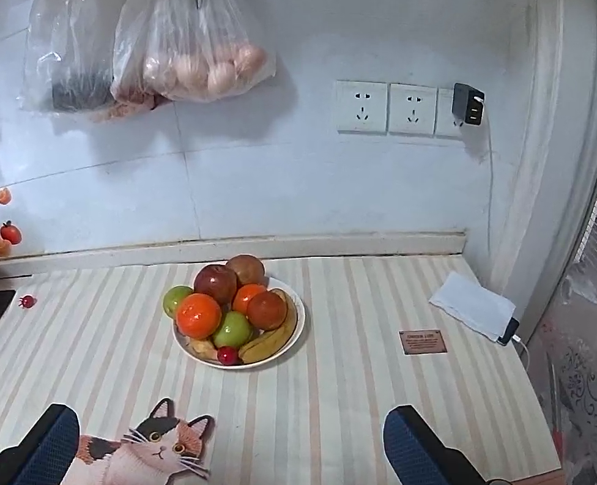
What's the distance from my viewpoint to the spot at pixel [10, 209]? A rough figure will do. 25 inches
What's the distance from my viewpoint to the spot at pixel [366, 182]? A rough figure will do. 27 inches
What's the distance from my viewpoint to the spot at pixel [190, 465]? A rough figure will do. 15 inches
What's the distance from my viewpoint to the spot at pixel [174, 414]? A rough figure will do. 18 inches
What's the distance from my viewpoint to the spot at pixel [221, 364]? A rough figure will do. 20 inches
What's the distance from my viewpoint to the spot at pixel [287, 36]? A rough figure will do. 21 inches
